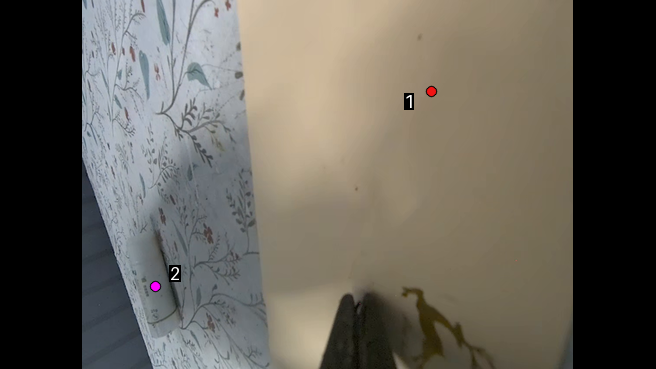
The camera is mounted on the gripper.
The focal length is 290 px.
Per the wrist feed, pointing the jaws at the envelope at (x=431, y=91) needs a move up.
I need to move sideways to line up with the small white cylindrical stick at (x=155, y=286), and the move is 19.3 cm left.
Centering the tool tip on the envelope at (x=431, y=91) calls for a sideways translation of 1.8 cm right.
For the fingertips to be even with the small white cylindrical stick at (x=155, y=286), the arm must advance 13.4 cm.
